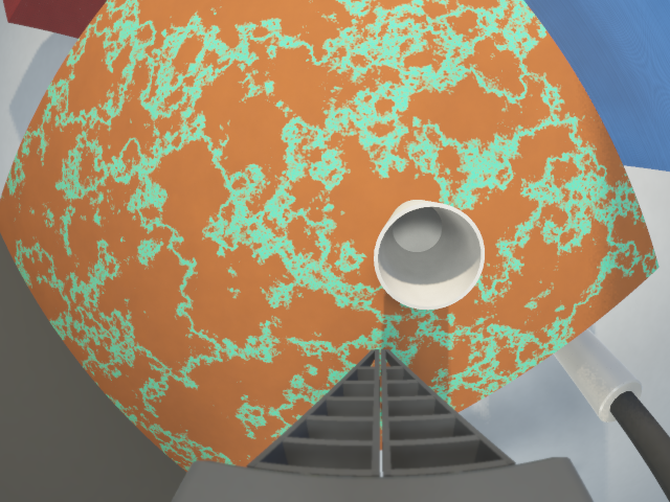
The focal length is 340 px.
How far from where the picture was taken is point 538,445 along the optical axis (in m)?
1.45

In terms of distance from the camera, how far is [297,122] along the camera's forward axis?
338 mm

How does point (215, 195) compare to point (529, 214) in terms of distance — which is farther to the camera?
point (215, 195)

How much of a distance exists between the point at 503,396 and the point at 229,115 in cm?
162.0

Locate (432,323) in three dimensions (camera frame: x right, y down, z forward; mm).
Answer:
(114, 86, 379)

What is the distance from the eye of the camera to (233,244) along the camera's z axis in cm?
38.7

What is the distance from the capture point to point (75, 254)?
0.44 meters

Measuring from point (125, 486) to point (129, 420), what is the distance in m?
0.14

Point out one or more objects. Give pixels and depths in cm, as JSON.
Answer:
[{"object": "cup", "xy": [428, 254], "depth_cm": 34.0}]

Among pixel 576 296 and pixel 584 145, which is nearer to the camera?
pixel 584 145

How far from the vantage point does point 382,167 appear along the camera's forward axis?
0.34m

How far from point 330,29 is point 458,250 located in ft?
0.86

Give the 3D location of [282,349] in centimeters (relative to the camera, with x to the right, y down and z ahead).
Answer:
(-6.9, 12.6, 41.9)

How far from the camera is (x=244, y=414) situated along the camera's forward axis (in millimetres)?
466

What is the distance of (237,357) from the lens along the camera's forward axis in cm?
43.4

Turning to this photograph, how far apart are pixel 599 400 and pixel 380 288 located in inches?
15.80

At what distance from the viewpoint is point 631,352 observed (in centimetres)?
121.6
